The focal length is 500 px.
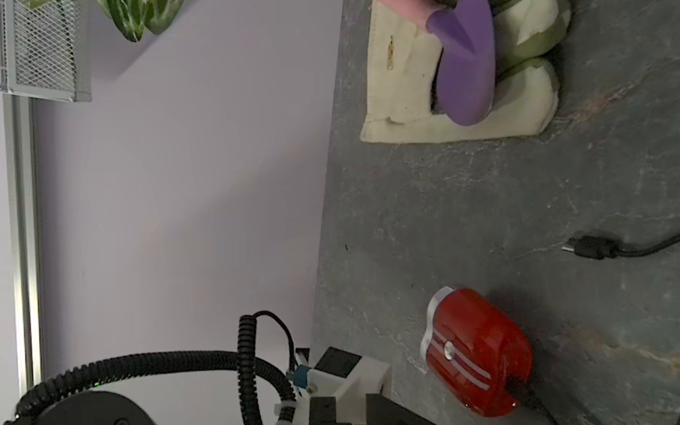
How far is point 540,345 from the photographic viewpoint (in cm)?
27.8

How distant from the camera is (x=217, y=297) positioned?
26.98 inches

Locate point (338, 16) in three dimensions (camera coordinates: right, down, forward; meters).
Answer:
(-0.008, -0.222, 0.659)

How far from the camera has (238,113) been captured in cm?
64.6

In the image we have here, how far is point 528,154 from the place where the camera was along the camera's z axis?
301 millimetres

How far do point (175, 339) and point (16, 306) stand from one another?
0.213 metres

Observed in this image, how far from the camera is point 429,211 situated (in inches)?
15.73

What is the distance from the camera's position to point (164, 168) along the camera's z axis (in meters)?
0.634

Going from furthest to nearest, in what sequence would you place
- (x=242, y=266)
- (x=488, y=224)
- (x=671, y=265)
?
(x=242, y=266)
(x=488, y=224)
(x=671, y=265)

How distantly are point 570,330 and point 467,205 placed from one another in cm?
11.2

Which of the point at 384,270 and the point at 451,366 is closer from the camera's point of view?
the point at 451,366

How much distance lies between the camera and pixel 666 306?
0.218 meters

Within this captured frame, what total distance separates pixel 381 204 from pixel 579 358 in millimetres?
253

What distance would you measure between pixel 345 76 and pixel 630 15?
38.7 cm

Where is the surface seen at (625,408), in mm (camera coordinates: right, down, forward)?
(119, 79, 229)

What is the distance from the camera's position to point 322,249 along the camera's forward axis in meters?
0.658

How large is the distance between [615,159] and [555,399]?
111mm

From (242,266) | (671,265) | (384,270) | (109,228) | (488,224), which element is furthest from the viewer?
(242,266)

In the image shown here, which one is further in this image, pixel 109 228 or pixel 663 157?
pixel 109 228

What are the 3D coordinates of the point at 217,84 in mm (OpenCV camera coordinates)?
(-157, -147, 633)

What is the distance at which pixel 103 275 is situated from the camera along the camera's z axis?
0.637m

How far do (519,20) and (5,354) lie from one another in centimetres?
68.9
